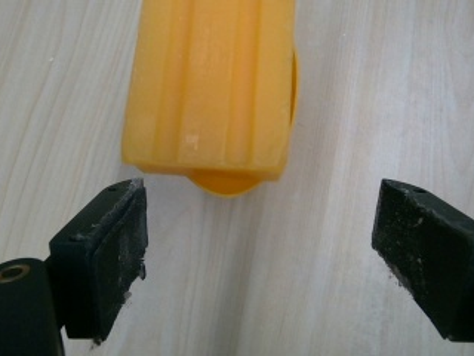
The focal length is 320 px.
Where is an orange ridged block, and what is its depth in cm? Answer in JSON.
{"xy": [209, 110], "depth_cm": 13.4}
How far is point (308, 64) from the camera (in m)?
0.23
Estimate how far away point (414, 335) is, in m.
0.19
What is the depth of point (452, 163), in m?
0.20
